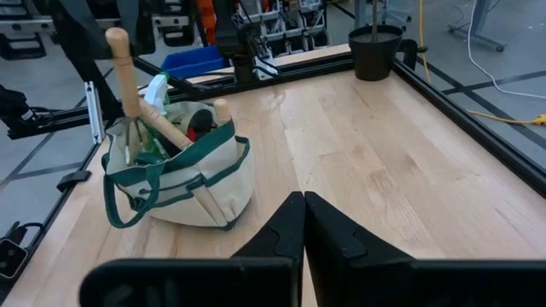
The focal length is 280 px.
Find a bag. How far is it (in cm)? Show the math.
Pixel: (190, 190)
Edge pixels: (105, 174), (253, 174)
Span in the image = 253 - 105 = 148 px
Actual span: about 17.7 cm
Distance from the camera = focal length * actual span / span in the image = 280 * 17.7 / 148 = 33.5 cm
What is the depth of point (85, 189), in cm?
52.2
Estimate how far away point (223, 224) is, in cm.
37.3
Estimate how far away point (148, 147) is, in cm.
31.8
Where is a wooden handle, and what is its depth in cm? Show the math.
Pixel: (220, 103)
Edge pixels: (220, 98), (224, 123)
Span in the image = sqrt((224 - 220)^2 + (123 - 98)^2) = 25 px
Actual span: about 2.8 cm
Distance from the camera = focal length * actual span / span in the image = 280 * 2.8 / 25 = 31.4 cm
